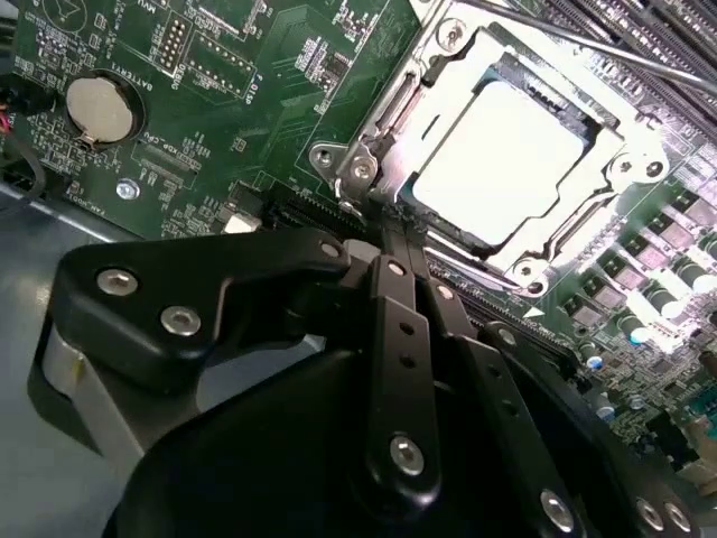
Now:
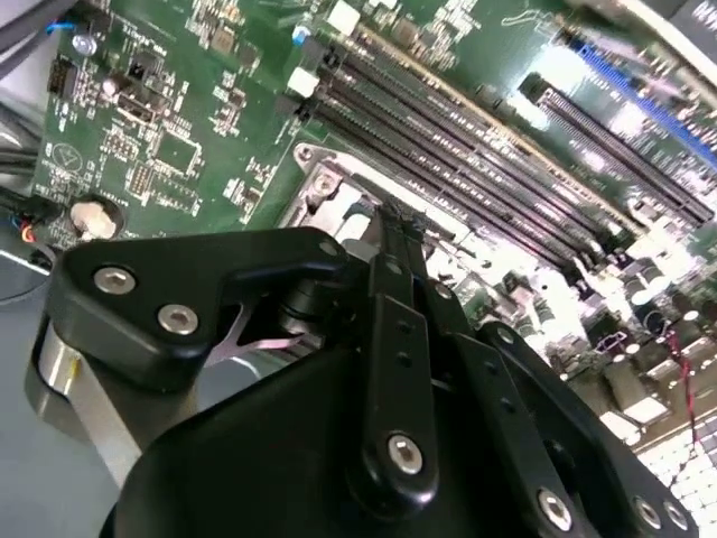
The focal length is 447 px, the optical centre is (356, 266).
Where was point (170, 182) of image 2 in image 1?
[218, 46]
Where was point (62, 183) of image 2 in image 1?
[55, 53]
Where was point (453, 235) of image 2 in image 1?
[617, 122]
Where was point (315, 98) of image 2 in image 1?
out of view
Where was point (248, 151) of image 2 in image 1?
out of view
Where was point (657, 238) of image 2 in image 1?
out of view
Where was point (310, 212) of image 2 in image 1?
[425, 84]
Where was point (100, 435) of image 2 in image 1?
on the gripper
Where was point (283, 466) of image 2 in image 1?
on the gripper
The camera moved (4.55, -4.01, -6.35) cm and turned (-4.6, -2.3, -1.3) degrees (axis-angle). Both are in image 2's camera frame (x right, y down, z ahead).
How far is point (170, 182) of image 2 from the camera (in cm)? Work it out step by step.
Match in image 1: (218, 46)
Lens distortion: small
Corrected for the turn = (218, 46) rotated by (4.6, 2.3, 1.3) degrees = (237, -1)
Parallax in y = -1 - 182 = -183 px
Pixels from centre = -1 - 266 = -267 px
Depth = (focal length * move down - pixels from centre * move ahead) / parallax = (447 * (-4.01) - (-267) * (-6.35)) / (-183) = (-1792.47 - 1695.45) / (-183) = -3487.92 / (-183) = 19.1 cm
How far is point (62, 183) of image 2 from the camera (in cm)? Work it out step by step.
Match in image 1: (55, 53)
Lens distortion: small
Corrected for the turn = (55, 53) rotated by (4.6, 2.3, 1.3) degrees = (74, 7)
Parallax in y = 7 - 183 = -176 px
Pixels from centre = 7 - 266 = -259 px
Depth = (focal length * move down - pixels from centre * move ahead) / parallax = (447 * (-4.01) - (-259) * (-6.35)) / (-176) = (-1792.47 - 1644.65) / (-176) = -3437.12 / (-176) = 19.5 cm
